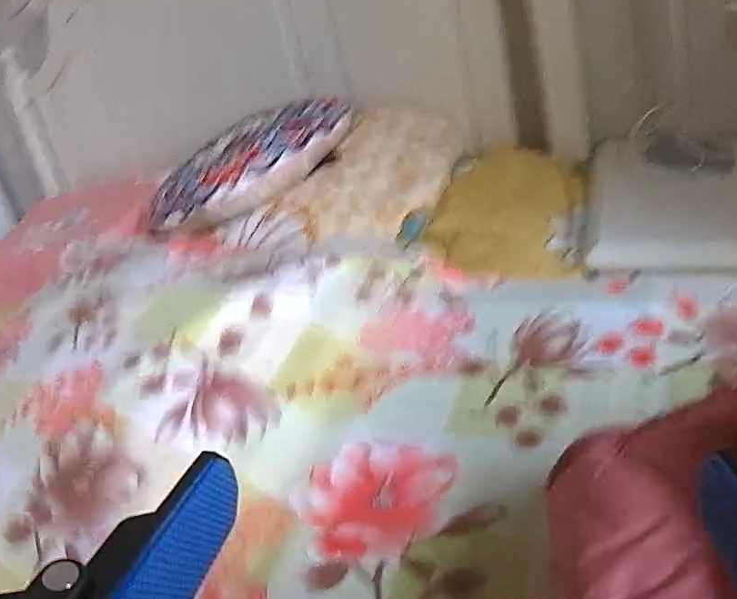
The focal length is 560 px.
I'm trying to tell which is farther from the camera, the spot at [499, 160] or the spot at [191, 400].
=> spot at [499, 160]
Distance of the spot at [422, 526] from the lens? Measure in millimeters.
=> 252
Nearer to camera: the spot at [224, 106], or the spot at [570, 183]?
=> spot at [570, 183]
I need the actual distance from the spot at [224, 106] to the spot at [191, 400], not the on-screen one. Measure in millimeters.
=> 991
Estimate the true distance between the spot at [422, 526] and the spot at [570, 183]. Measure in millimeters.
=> 747
